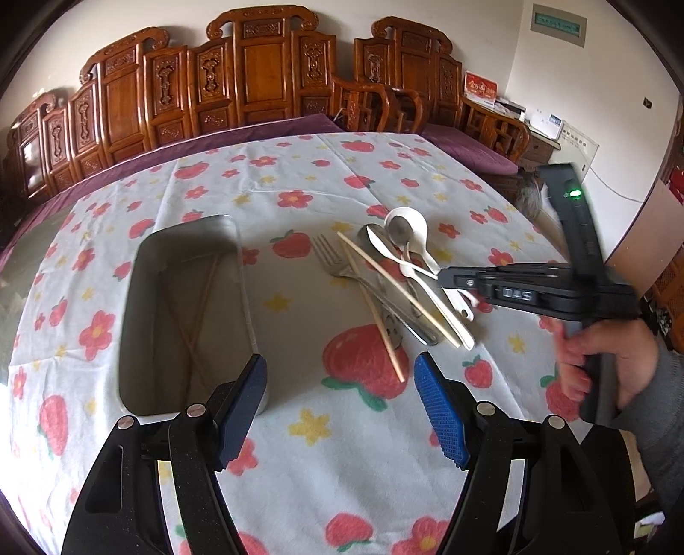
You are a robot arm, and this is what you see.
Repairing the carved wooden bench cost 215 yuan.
Which is farther from the spot the photo was taken from, the purple cloth at pixel (257, 132) or the spot at pixel (384, 89)? the purple cloth at pixel (257, 132)
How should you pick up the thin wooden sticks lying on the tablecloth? Grip gently near the middle
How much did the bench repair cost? 215 yuan
How far away does the spot at pixel (180, 205) sit from the point where this was shot? about 36.7cm
How far are the purple cloth at pixel (257, 132) and the spot at pixel (314, 212) from each other? about 79.4cm
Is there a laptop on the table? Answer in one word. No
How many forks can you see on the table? One fork
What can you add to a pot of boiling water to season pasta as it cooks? Salt
